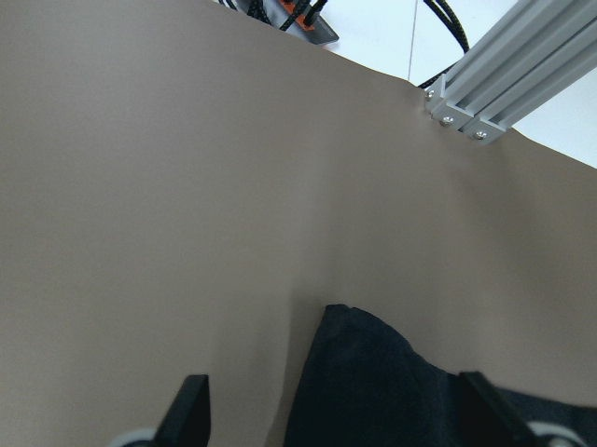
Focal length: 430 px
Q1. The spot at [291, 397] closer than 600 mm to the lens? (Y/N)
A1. Y

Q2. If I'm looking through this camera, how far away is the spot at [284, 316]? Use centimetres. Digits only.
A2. 25.9

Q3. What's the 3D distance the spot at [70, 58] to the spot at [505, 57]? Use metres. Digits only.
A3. 0.277

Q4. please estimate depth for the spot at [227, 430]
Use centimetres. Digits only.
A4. 22.8

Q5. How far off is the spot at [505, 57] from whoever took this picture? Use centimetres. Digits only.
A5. 28.5

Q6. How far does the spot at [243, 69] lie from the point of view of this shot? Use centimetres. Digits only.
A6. 30.8

